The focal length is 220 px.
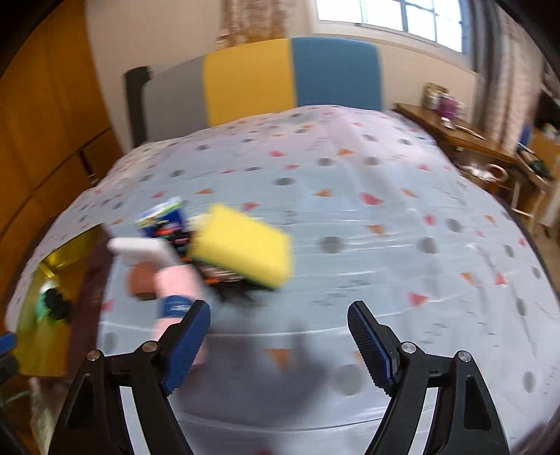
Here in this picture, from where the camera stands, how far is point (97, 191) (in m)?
0.518

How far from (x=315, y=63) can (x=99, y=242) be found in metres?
0.910

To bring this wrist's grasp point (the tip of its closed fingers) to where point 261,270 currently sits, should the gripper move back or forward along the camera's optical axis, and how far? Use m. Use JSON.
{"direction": "forward", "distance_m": 0.083}

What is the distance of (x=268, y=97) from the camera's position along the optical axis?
0.733 m

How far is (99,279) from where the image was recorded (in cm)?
23.9

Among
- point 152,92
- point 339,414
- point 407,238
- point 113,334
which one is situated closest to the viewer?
point 339,414

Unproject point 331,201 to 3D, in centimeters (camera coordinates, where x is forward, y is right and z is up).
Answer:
(33.4, 8.5, 6.9)

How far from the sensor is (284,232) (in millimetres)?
301

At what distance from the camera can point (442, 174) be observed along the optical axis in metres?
0.348

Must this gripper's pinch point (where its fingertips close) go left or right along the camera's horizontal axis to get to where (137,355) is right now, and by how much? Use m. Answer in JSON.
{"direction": "left", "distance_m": 0.055}

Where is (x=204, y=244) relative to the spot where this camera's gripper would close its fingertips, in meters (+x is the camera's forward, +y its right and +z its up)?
(0.063, -0.070, 0.036)

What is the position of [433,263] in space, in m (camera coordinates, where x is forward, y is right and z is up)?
(0.232, 0.207, -0.025)

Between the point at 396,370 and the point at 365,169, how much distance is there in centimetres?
37.1

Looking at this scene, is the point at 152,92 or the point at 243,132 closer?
the point at 243,132

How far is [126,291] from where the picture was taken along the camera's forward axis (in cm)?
24.9

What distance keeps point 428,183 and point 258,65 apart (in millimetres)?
775

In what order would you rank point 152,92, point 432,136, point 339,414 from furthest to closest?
point 152,92 → point 432,136 → point 339,414

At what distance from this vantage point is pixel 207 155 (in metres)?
0.530

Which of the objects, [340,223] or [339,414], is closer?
[339,414]

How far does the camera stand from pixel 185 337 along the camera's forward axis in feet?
0.259

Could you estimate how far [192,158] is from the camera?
528 millimetres

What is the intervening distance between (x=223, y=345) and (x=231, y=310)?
0.042m

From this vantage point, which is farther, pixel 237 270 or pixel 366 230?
pixel 366 230

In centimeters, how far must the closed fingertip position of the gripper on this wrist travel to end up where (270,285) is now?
9.4

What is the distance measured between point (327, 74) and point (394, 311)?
2.864 feet

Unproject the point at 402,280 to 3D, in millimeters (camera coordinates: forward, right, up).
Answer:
(227, 149, -43)

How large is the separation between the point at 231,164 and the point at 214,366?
0.434 meters
